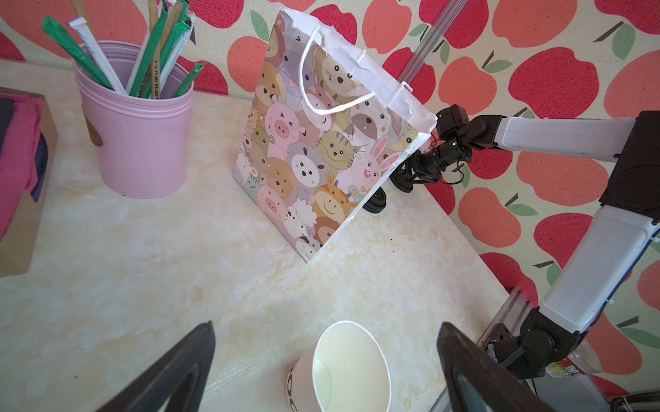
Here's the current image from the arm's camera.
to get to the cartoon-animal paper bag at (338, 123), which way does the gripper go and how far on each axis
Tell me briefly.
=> 2 cm right, 4 cm up and 23 cm forward in the gripper frame.
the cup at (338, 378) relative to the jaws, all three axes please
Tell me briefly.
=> You'd move 2 cm right, 26 cm down and 12 cm forward.
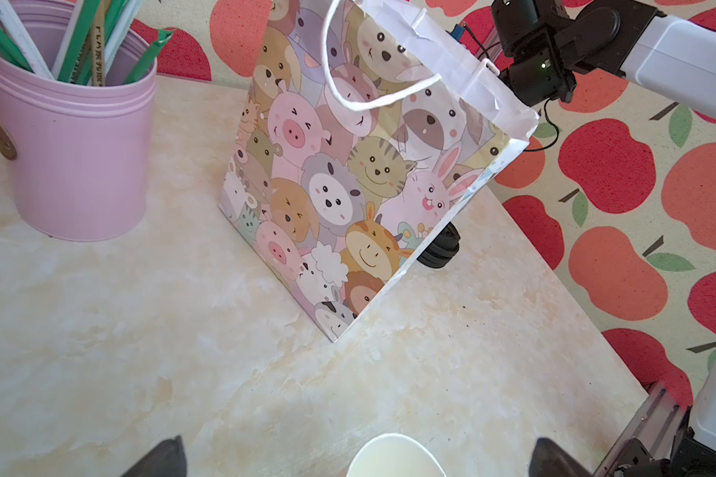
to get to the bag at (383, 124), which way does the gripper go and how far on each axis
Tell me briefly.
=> 2 cm right, 5 cm up and 22 cm forward in the gripper frame.
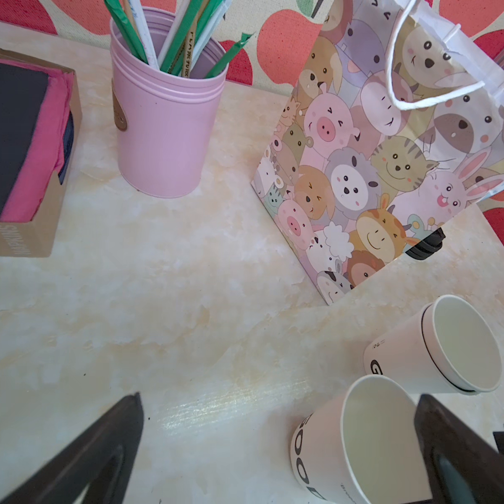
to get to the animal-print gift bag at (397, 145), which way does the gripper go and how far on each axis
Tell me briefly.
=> 11 cm right, 5 cm up and 20 cm forward in the gripper frame.
